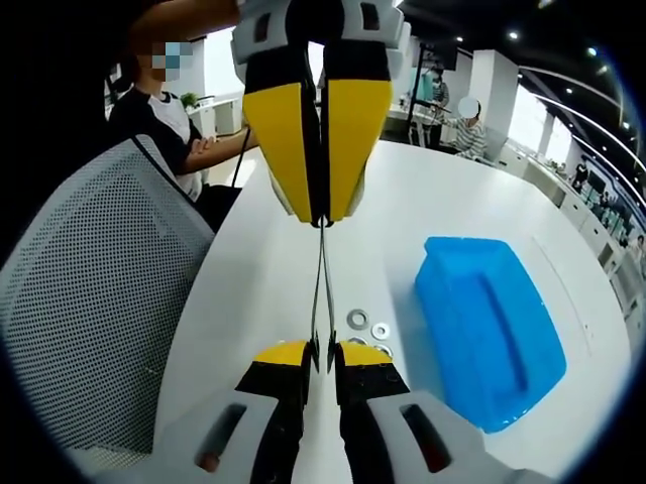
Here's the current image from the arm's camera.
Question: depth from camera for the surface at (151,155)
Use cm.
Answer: 14.7 cm

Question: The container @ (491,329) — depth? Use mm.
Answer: 155 mm

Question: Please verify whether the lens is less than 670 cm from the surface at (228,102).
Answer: yes

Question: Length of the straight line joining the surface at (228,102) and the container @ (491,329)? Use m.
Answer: 4.217 m

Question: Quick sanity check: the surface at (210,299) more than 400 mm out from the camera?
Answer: no

